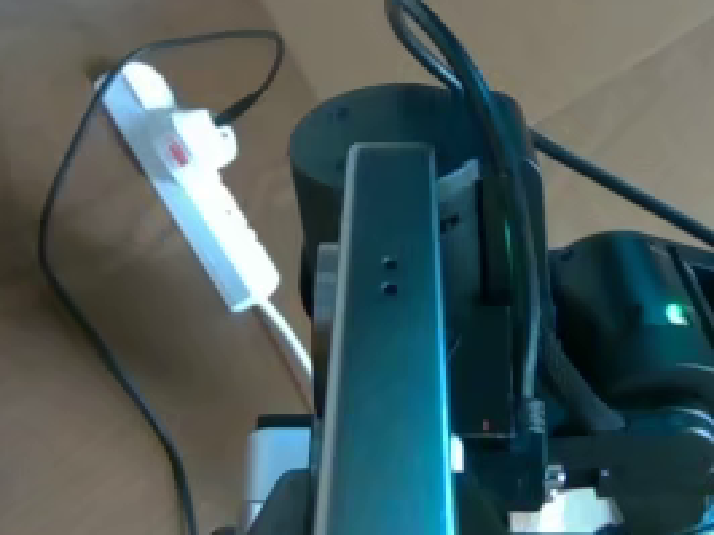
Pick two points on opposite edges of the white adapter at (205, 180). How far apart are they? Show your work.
Actual size ≈ 20.4 cm
Edge pixels: (133, 63), (273, 289)
Apparent size = sqrt((273 - 133)^2 + (289 - 63)^2) = 266 px
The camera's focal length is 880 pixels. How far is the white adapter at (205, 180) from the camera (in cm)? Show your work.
Distance from the camera = focal length * actual size / apparent size = 880 * 20.4 / 266 = 67.5 cm
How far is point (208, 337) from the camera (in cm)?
62.4
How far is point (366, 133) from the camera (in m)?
0.255
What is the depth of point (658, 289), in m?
0.286
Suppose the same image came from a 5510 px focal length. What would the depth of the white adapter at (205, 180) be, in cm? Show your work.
Distance from the camera = focal length * actual size / apparent size = 5510 * 20.4 / 266 = 422.6 cm
